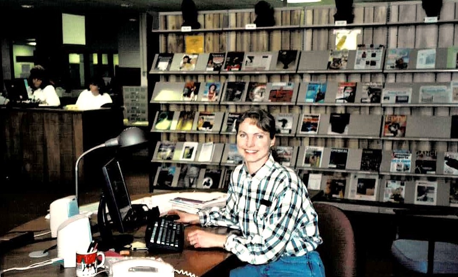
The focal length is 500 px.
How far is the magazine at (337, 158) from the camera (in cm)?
542.6
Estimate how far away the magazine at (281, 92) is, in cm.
558.2
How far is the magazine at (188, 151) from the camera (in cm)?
596.9
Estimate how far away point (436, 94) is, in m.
5.059
